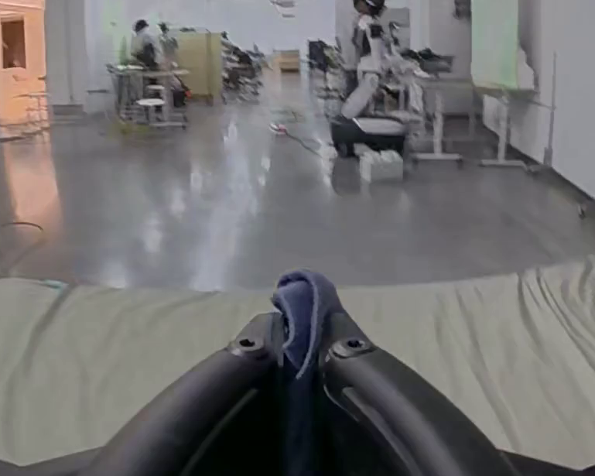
Give the depth of the spot at pixel (15, 58) relative to the camera. Give it in feet. Round it. Leave out the unit.
Answer:
19
Which of the spot at pixel (577, 218) and the spot at pixel (441, 51) is at the greater distance from the camera?
Answer:
spot at pixel (441, 51)
Camera-to-spot at pixel (381, 66) range, in feet? Round it. Leave out the unit.
Answer:
12
How far does the camera sit from the spot at pixel (563, 259), in feet? Round it. Leave out the unit.
Answer:
7
